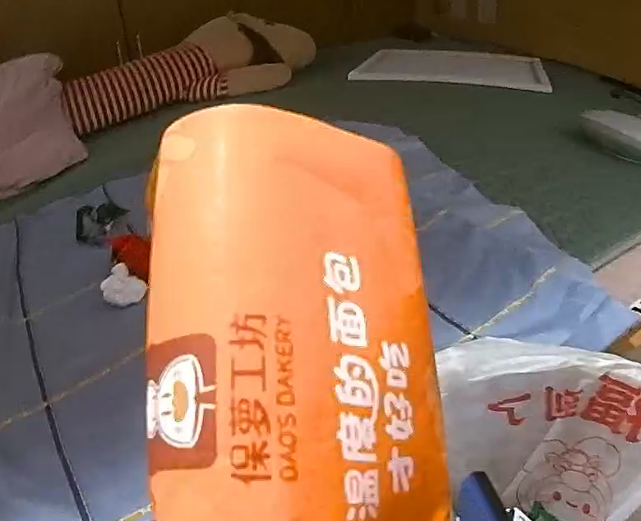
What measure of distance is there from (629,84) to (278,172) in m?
1.407

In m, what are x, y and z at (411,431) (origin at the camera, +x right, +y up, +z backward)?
(0.018, -0.034, -0.097)

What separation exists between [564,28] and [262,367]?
5.064 ft

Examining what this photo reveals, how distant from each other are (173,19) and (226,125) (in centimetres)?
156.5

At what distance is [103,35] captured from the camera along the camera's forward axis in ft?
4.346

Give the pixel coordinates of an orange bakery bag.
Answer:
(291,403)

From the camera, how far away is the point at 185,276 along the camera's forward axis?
90 millimetres

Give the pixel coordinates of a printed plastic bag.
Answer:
(628, 468)

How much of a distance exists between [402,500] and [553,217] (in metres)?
0.548

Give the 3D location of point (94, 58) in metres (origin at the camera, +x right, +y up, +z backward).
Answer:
(-0.671, 0.636, -1.340)

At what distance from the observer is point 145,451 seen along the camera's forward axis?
1.079 ft

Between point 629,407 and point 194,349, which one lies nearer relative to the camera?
point 194,349

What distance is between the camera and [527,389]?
274 mm

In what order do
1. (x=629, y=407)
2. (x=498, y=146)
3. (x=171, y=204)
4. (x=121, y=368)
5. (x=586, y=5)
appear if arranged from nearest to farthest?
1. (x=171, y=204)
2. (x=629, y=407)
3. (x=121, y=368)
4. (x=498, y=146)
5. (x=586, y=5)

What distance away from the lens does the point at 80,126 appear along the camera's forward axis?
107.1 cm

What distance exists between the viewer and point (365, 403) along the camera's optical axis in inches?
3.58

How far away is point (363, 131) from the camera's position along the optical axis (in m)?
0.805

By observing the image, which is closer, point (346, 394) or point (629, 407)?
point (346, 394)

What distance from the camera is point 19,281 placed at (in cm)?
56.3
